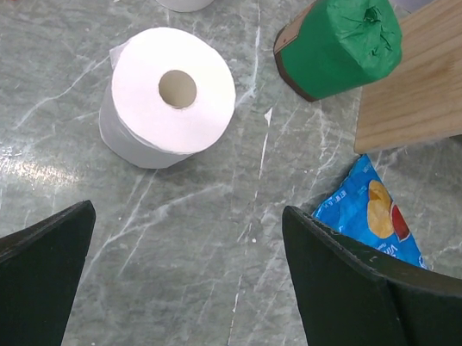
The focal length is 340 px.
1. Which side of the green-wrapped paper towel roll located at [341, 45] would you tap to send it toward the middle of the picture, left or right?
Right.
2. Of the white roll located at [169, 101] or the green-wrapped paper towel roll located at [341, 45], which would a right-moving sweep hit last?
The green-wrapped paper towel roll.
